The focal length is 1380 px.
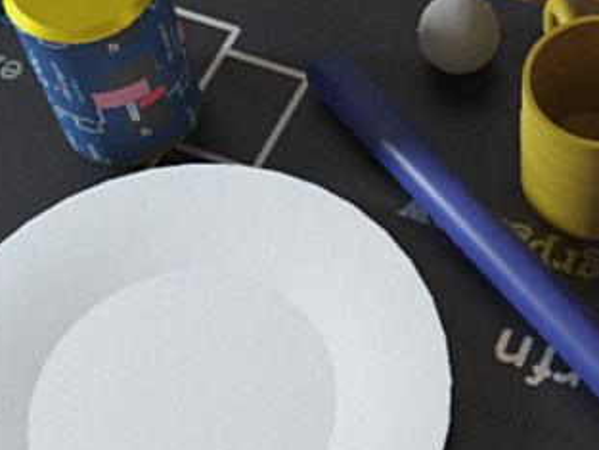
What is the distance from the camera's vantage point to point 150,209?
27.39 inches

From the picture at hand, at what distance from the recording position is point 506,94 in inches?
28.40

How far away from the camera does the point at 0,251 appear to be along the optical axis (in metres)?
0.689

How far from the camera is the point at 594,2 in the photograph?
1933mm
